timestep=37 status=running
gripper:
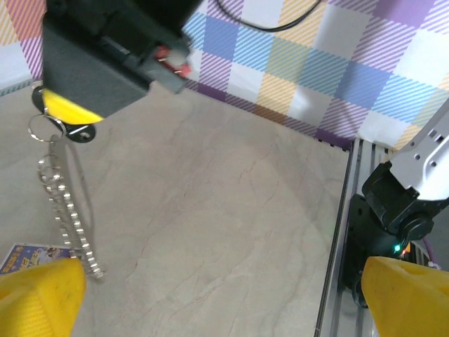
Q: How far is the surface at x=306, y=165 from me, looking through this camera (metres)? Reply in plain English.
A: Maybe 0.568 m.
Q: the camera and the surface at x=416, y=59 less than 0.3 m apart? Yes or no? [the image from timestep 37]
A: No.
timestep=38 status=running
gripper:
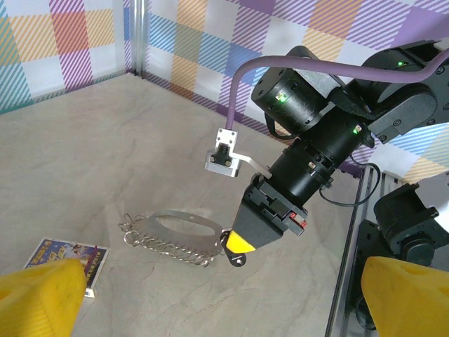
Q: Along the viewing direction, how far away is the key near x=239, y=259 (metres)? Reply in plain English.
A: That's 0.345 m.
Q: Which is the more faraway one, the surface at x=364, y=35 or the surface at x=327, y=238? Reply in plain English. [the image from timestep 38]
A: the surface at x=364, y=35
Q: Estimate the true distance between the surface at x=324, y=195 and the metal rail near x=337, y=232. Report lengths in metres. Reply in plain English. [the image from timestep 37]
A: Approximately 0.082 m.
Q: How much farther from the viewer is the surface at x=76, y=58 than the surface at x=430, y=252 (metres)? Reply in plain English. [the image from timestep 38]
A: My estimate is 0.344 m.
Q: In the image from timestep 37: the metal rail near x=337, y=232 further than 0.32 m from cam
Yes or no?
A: Yes.
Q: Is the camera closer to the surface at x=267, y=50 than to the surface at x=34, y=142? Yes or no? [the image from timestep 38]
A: No.
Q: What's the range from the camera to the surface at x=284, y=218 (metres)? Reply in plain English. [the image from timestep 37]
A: Roughly 0.457 m from the viewpoint.
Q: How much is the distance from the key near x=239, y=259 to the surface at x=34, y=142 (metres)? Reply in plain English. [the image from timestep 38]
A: Best guess: 0.447 m.
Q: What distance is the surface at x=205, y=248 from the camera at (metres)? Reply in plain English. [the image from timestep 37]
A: 0.394 m, roughly.
